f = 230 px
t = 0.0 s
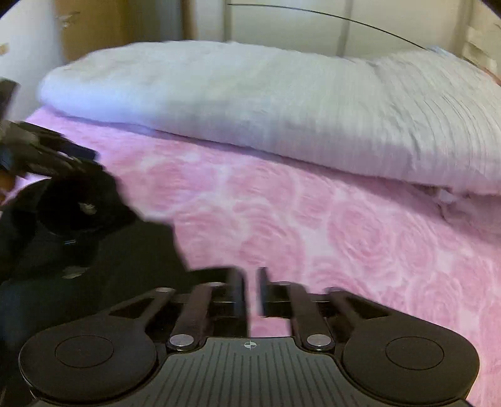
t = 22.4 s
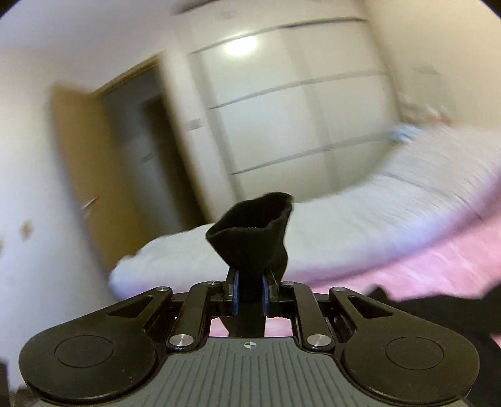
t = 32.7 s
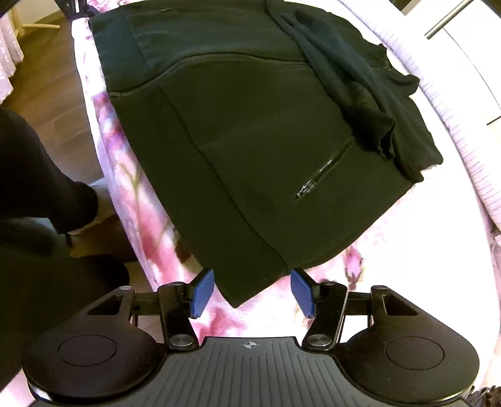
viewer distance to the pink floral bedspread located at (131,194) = 187 mm
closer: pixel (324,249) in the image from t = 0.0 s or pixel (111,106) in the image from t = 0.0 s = pixel (324,249) in the image from t = 0.0 s
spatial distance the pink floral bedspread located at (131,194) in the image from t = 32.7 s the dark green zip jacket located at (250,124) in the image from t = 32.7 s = 138 mm
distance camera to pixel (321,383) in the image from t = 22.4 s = 39 mm
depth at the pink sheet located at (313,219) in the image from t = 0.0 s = 307 mm
